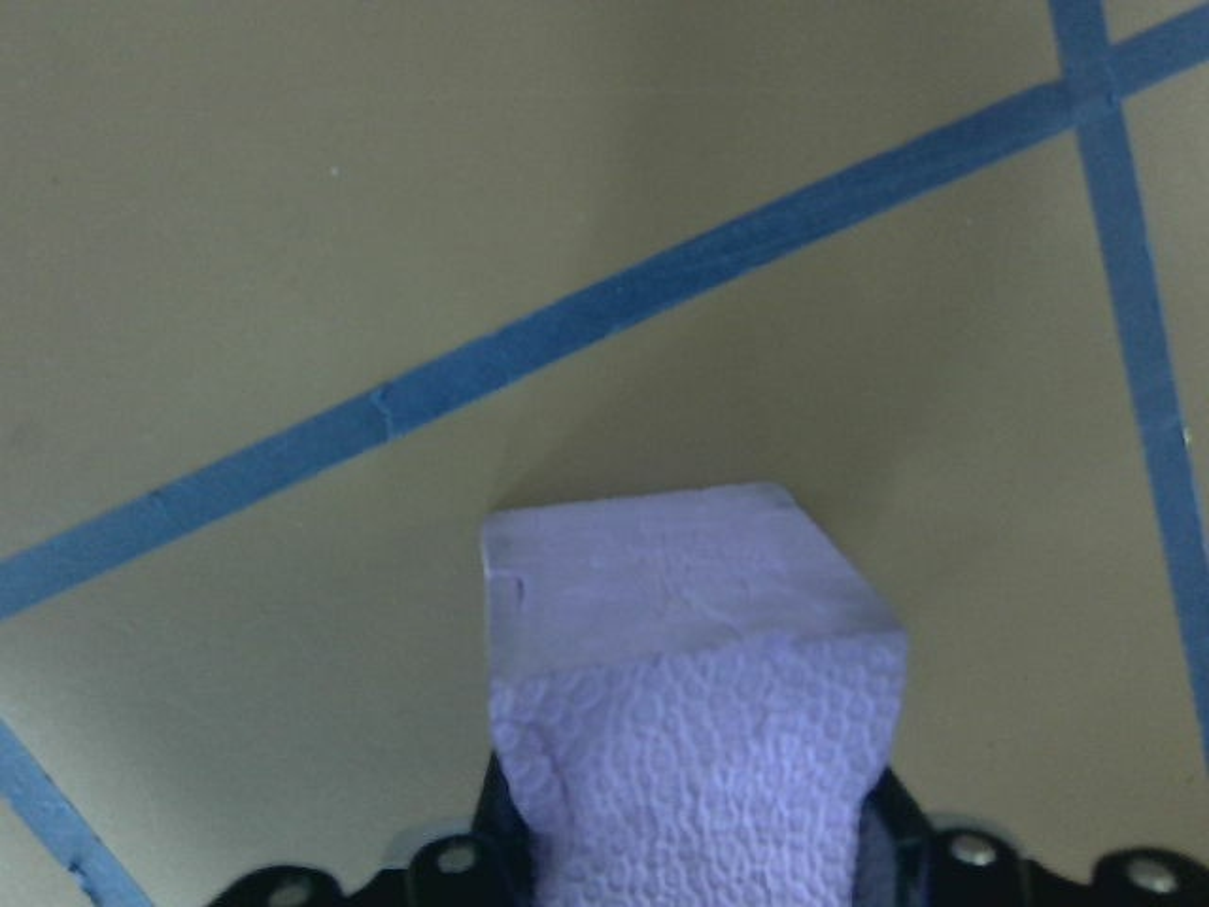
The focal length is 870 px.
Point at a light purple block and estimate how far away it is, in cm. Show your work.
Position in the image: (699, 666)
Edges: (491, 709), (900, 691)
Size in pixels = √((900 - 491)² + (709 - 691)²) = 409 px
Physical size ≈ 5.7 cm
Depth = focal length · physical size / size in pixels = 870 · 5.7 / 409 = 12.1 cm
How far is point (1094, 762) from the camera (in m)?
0.212
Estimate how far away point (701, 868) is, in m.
0.122
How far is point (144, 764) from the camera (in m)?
0.175
